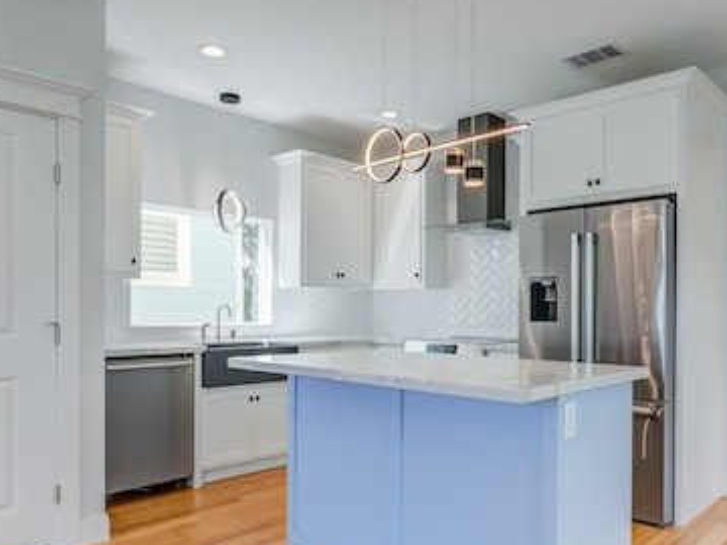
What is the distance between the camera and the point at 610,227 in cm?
356

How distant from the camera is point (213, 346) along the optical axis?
427 centimetres

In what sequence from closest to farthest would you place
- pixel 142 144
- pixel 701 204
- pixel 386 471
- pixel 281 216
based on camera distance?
1. pixel 386 471
2. pixel 701 204
3. pixel 142 144
4. pixel 281 216

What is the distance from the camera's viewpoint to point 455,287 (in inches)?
215

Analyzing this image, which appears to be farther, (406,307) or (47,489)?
(406,307)

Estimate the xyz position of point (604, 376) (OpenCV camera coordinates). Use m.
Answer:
(0.85, 0.37, 2.16)

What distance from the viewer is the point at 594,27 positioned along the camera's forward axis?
11.4 feet

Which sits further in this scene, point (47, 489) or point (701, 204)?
point (701, 204)

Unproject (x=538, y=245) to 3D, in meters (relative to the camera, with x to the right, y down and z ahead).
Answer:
(1.08, -0.16, 3.87)

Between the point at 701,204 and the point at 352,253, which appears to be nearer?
the point at 701,204

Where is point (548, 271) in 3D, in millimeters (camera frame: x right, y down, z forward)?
(1130, 2, 3801)

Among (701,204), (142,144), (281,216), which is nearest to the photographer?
(701,204)

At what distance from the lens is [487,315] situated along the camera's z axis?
5.21 m

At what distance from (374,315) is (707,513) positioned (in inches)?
133

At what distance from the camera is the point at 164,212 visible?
4.81 m

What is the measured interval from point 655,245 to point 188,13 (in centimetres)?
279

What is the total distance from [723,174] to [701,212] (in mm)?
533

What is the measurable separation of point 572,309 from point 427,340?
6.24 ft

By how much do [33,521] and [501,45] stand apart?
3499mm

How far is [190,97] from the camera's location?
4850 mm

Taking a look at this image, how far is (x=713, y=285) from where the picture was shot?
3.75 metres

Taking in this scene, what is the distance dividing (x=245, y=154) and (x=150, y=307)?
1485 mm

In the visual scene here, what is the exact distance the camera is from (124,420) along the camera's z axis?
3.80m
